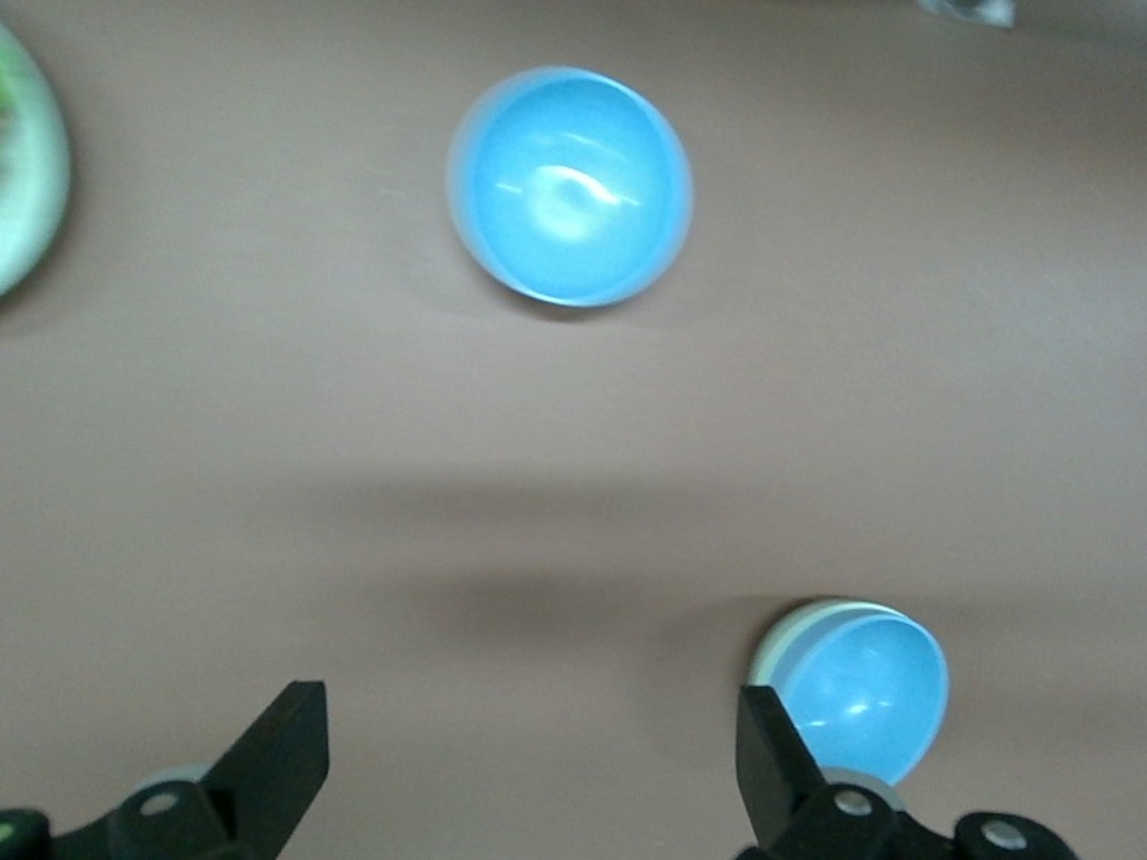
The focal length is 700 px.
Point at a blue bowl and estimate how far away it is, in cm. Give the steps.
Location: (567, 183)
Edges: (569, 68), (569, 305)
Size in the image = 305 − 68 = 237 px
Real size ≈ 13.6 cm
Distance from the camera = focal length × real size / size in the image = 700 × 13.6 / 237 = 40.2 cm
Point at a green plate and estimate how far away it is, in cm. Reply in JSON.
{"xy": [33, 138], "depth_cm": 39.6}
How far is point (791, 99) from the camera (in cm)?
46.7
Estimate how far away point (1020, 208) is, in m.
0.500
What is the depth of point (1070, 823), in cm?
57.1
